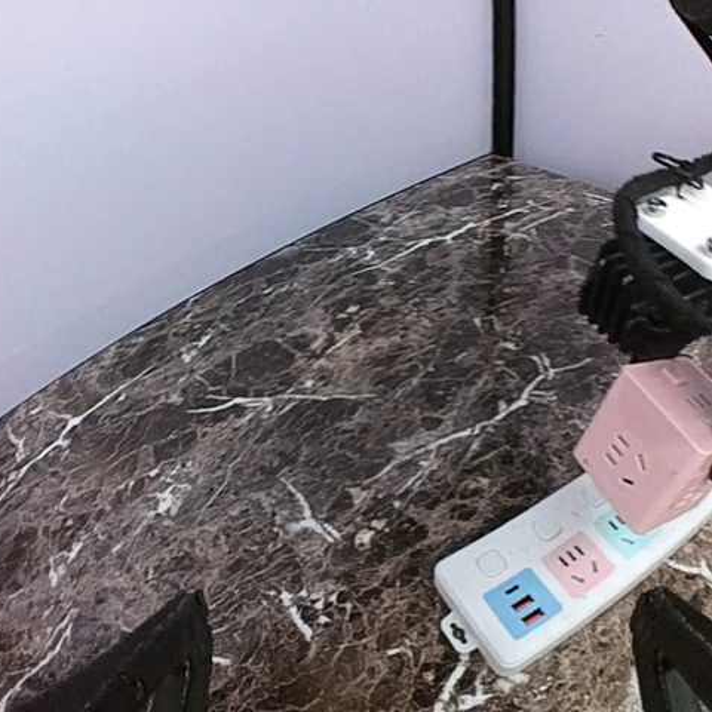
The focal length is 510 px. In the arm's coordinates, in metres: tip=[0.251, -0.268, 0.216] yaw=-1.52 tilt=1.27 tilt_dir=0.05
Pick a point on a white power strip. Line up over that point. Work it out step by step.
White power strip: pixel (536, 579)
Going straight down, the gripper lands: below the image
Gap right in the image ≈ 0.058 m
Gap up in the image ≈ 0.083 m
Image right, in the arm's axes = (cos(yaw), sin(yaw)) = (cos(-1.52), sin(-1.52)) = (0.051, -0.999)
Image up, in the arm's axes = (-sin(yaw), cos(yaw)) = (0.999, 0.051)
Move = gap right * image right + gap up * image up = 0.058 * (0.051, -0.999) + 0.083 * (0.999, 0.051) = (0.086, -0.054) m
Goal = tip + move = (0.251, -0.268) + (0.086, -0.054) = (0.337, -0.322) m
Length of the move = sqrt(0.086^2 + (-0.054)^2) = 0.102 m
Lined up already (within 0.02 m)? 0.102 >= 0.02, so no
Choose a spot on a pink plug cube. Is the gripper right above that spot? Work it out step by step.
Pink plug cube: pixel (657, 433)
Going straight down, the gripper lands: below the image
Gap right in the image ≈ 0.100 m
Gap up in the image ≈ 0.095 m
Image right, in the arm's axes = (cos(yaw), sin(yaw)) = (cos(-1.52), sin(-1.52)) = (0.051, -0.999)
Image up, in the arm's axes = (-sin(yaw), cos(yaw)) = (0.999, 0.051)
Move = gap right * image right + gap up * image up = 0.100 * (0.051, -0.999) + 0.095 * (0.999, 0.051) = (0.100, -0.095) m
Goal = tip + move = (0.251, -0.268) + (0.100, -0.095) = (0.351, -0.363) m
Length of the move = sqrt(0.100^2 + (-0.095)^2) = 0.138 m
Lined up (within 0.02 m)? 0.138 >= 0.02, so no
